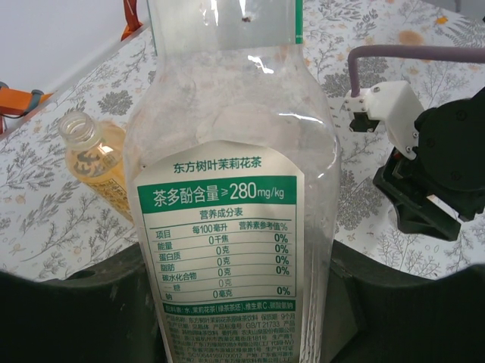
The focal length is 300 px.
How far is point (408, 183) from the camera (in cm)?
28.7
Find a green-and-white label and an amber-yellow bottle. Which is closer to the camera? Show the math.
Green-and-white label: at (221, 202), depth ≈ 7.4 cm
Amber-yellow bottle: at (93, 141), depth ≈ 25.1 cm
Compare the depths: 7.4 < 25.1
Answer: green-and-white label
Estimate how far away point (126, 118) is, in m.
0.509
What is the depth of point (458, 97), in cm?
49.6
